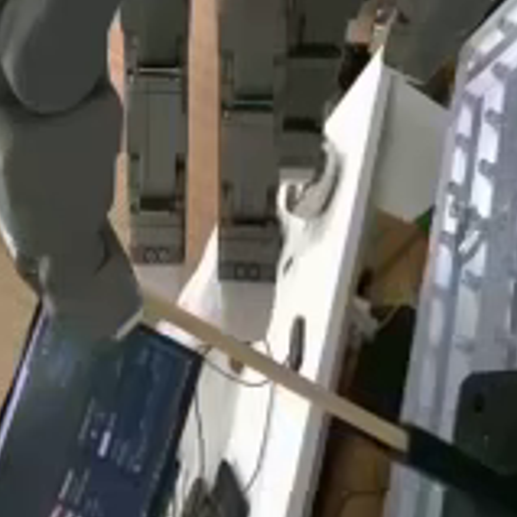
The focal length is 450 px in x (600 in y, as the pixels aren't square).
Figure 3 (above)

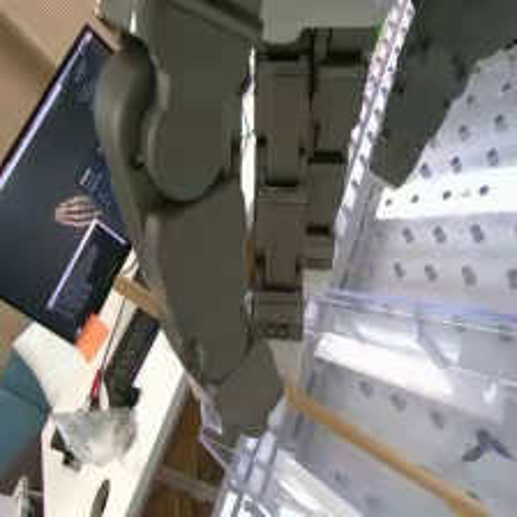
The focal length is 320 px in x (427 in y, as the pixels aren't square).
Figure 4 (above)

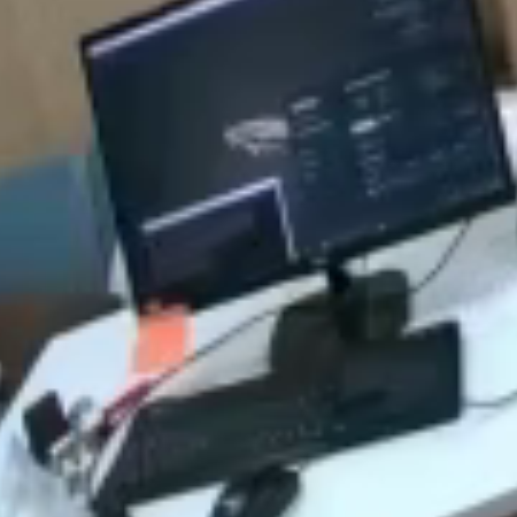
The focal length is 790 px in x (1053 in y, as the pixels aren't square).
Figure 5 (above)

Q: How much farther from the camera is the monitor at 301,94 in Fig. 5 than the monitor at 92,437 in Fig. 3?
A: 254 millimeters
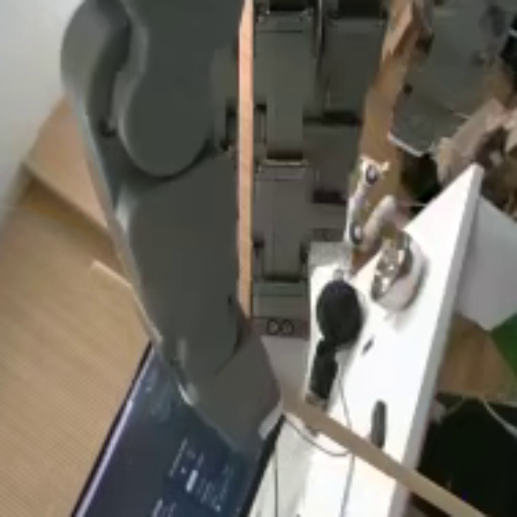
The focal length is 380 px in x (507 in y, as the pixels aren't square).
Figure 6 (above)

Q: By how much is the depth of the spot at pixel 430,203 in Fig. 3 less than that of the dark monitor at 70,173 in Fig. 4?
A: 115 millimeters
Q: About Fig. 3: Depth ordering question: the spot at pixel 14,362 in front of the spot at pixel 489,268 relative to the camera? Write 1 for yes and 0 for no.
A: 0
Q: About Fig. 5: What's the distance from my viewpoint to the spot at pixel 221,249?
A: About 1115 millimeters
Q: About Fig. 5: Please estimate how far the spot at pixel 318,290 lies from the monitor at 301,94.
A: About 268 millimeters
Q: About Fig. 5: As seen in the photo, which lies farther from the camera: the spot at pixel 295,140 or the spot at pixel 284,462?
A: The spot at pixel 295,140
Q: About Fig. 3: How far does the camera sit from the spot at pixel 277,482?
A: About 548 millimeters
